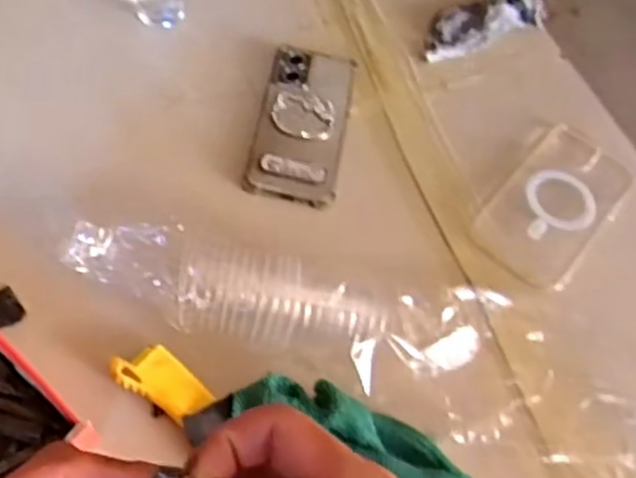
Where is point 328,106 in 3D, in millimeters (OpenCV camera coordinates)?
(7, -117, 642)

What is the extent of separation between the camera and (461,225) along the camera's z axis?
24.44 inches

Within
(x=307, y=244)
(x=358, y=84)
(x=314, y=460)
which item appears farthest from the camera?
(x=358, y=84)

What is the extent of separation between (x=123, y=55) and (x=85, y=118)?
80 millimetres

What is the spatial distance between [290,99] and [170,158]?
11.9cm

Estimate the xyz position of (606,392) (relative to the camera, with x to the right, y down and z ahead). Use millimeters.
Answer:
(193, 103, 549)

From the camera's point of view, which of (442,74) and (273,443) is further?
(442,74)

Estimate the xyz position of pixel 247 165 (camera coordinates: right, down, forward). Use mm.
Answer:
(-61, -62, 606)

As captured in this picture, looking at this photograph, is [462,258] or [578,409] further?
[462,258]

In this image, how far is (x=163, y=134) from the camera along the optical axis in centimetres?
61.3

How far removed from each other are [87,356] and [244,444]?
280 mm

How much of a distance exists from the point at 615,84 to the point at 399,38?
0.78m

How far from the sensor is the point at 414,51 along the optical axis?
709 millimetres

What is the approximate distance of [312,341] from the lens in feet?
1.69

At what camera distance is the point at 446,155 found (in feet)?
2.13

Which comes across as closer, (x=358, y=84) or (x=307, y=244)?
(x=307, y=244)

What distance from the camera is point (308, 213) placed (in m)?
0.60

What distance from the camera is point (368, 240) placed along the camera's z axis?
1.988 feet

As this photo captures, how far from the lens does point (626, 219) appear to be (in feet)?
2.15

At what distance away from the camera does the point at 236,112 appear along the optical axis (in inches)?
24.81

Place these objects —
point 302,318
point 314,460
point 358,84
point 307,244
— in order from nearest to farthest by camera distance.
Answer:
1. point 314,460
2. point 302,318
3. point 307,244
4. point 358,84

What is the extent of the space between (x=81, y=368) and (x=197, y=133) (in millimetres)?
222

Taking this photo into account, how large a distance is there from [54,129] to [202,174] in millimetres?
136
